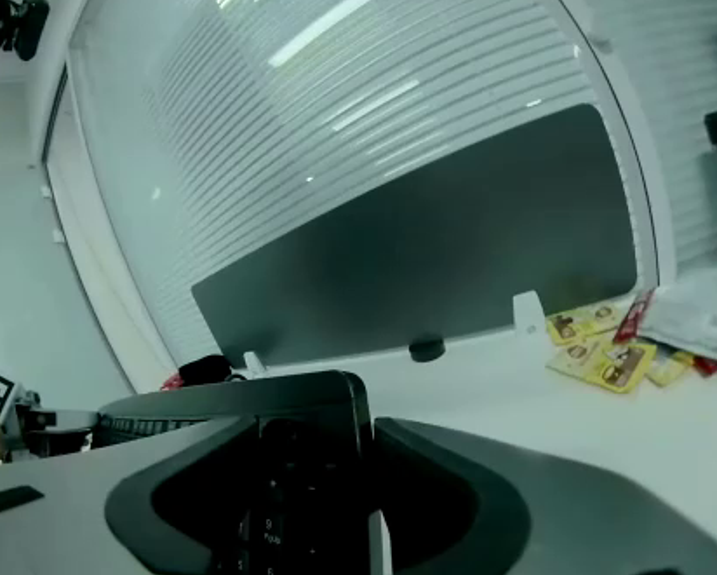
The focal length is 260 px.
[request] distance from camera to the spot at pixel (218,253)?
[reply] The camera is 52.9 centimetres from the spot at pixel (218,253).
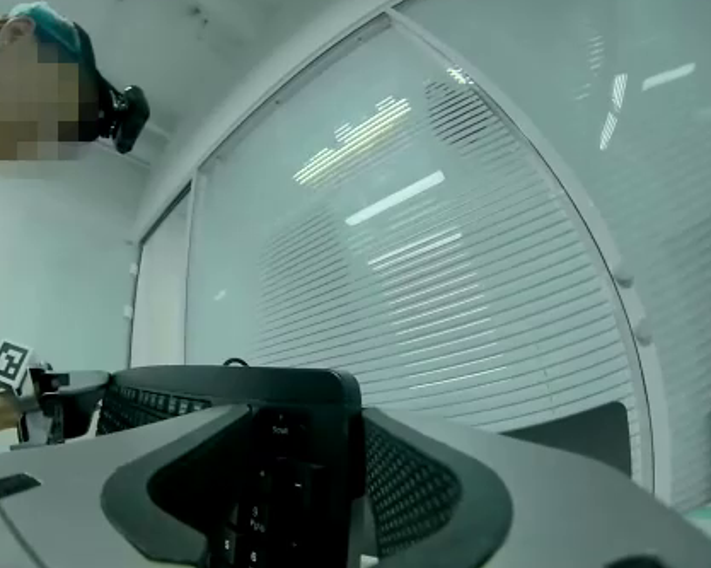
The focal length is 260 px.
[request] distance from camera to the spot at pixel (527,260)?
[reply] The camera is 41.9 centimetres from the spot at pixel (527,260).
